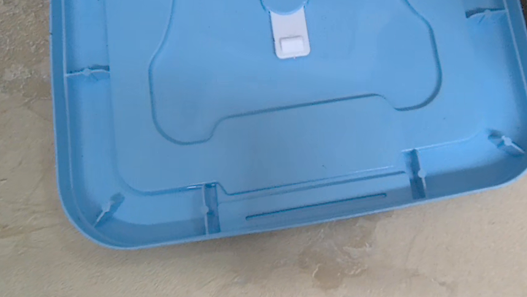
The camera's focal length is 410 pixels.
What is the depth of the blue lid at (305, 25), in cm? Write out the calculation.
Actual span ≈ 25.4 cm
Edges: (51, 31), (522, 20)
Span in pixels = √((522 − 51)² + (31 − 20)²) = 471 px
Depth = focal length × actual span ÷ span in pixels = 410 × 25.4 ÷ 471 = 22.1 cm
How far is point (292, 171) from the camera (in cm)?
21.1
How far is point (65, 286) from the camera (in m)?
0.20
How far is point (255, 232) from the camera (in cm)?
21.1
